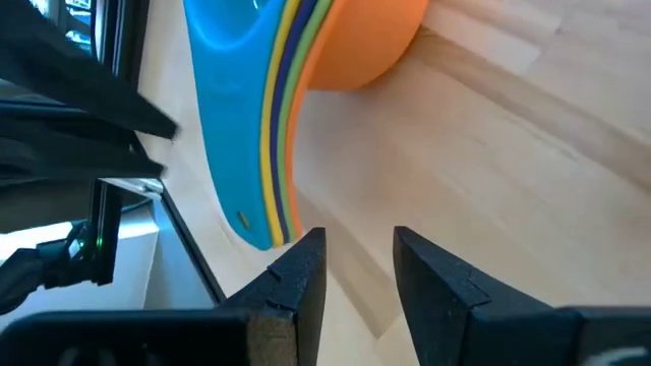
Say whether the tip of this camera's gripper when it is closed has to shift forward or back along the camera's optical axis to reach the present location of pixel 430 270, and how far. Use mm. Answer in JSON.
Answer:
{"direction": "back", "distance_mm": 34}

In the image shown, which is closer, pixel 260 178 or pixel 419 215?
pixel 260 178

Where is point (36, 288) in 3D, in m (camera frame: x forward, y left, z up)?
(0.448, 0.407, -0.143)

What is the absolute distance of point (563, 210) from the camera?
10.1 centimetres

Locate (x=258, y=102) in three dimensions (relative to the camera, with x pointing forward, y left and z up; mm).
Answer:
(97, 22, 24)

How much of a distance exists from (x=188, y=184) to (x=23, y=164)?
0.194 m

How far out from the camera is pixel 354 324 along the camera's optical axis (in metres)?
0.166

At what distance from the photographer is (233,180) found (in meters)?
0.120

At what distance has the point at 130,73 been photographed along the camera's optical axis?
35.0 cm

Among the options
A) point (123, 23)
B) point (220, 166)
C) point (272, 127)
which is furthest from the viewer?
point (123, 23)

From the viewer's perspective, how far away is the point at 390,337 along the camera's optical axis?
0.151m

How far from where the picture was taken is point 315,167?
176 millimetres

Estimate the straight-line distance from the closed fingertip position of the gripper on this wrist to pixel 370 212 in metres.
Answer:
0.044

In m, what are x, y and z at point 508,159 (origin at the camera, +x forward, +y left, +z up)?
(0.110, -0.059, 0.008)

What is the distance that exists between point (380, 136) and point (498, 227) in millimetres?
60

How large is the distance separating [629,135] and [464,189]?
0.048 metres

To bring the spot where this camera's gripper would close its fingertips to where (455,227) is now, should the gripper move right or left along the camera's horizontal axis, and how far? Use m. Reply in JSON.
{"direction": "right", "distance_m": 0.036}

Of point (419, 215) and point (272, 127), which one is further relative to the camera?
point (419, 215)

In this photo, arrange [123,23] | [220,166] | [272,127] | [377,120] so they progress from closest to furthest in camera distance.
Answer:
[272,127], [220,166], [377,120], [123,23]

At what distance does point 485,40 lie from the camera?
112 millimetres

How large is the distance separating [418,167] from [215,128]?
0.261ft

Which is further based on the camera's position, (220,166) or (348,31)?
(220,166)

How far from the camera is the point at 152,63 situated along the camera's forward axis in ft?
1.076

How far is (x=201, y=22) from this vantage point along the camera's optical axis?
114 mm

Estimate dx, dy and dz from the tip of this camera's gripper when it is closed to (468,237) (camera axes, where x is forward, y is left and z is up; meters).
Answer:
(0.013, -0.040, -0.001)

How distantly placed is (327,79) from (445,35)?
4.7cm

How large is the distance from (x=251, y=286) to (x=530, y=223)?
92 millimetres
